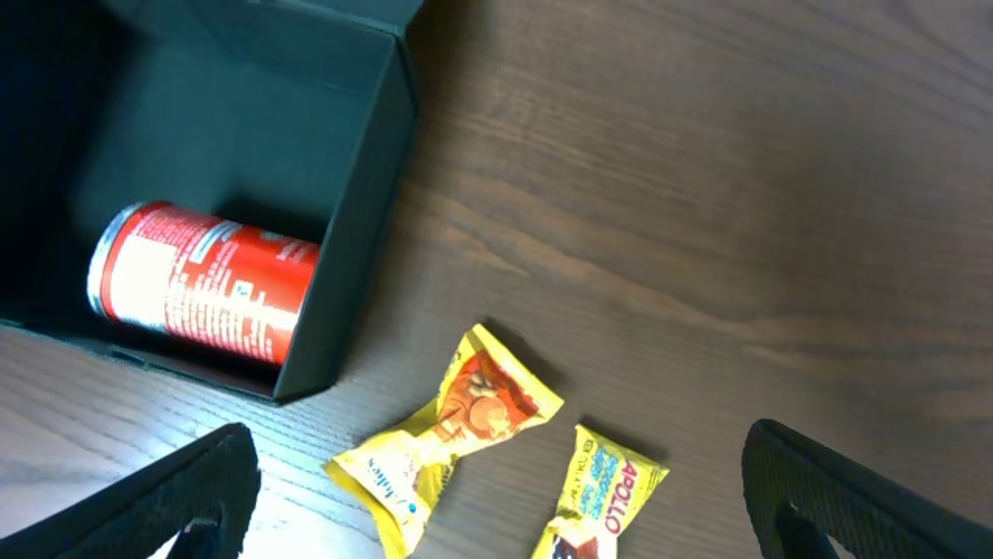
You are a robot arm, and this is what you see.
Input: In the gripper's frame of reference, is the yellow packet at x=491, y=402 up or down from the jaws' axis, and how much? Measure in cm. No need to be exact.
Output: Down: 10 cm
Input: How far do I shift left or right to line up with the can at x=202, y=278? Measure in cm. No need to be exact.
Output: Left: 13 cm
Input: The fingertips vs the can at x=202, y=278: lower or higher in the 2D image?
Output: Lower
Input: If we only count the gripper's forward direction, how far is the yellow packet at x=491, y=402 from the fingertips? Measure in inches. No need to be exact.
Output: 6 in
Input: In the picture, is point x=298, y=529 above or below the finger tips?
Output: Below
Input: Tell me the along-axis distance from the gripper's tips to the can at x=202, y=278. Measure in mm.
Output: 137 mm
